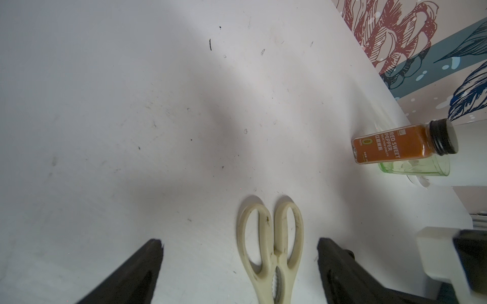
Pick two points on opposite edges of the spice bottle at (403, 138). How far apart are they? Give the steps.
Real span: about 4.2 cm
Edge pixels: (402, 127), (407, 159)
Span in pixels = sqrt((407 - 402)^2 + (159 - 127)^2) = 32 px
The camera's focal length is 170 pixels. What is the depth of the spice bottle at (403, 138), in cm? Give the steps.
Depth = focal length * real span / span in pixels = 170 * 4.2 / 32 = 22.3 cm
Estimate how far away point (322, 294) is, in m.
0.206
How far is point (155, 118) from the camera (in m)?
0.149
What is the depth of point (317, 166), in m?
0.242
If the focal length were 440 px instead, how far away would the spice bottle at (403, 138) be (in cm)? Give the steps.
Depth = focal length * real span / span in pixels = 440 * 4.2 / 32 = 57.8 cm
